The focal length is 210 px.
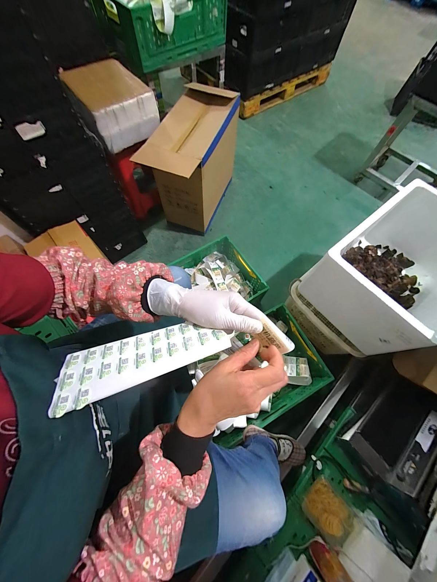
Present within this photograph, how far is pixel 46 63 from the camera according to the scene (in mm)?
605

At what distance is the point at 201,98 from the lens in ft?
3.605

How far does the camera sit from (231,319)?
0.265 m

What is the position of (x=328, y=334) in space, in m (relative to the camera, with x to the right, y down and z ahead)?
(0.487, 0.191, 0.919)

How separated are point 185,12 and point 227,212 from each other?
3.125 ft

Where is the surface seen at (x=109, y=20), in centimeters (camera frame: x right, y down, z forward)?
(-68.1, -168.6, 128.8)

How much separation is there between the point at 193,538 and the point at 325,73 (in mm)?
3043

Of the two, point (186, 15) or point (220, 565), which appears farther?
point (186, 15)

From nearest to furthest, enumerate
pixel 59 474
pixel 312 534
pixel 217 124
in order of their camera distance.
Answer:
pixel 59 474, pixel 312 534, pixel 217 124

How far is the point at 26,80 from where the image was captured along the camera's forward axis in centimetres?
59.8

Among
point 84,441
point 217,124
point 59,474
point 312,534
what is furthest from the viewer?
point 217,124

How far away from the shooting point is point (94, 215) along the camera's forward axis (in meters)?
0.972

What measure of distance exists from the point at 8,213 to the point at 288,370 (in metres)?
1.356

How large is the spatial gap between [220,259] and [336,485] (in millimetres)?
1081

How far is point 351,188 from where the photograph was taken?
158.4cm

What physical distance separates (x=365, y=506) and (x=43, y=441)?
1.049 meters

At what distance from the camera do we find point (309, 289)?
88.9 centimetres

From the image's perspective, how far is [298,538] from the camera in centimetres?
68.3

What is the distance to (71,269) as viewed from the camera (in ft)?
1.007

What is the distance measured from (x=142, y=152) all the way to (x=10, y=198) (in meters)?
0.519

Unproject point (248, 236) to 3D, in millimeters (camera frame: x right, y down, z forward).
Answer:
(199, -362, 1368)

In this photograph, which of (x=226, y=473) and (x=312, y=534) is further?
(x=312, y=534)
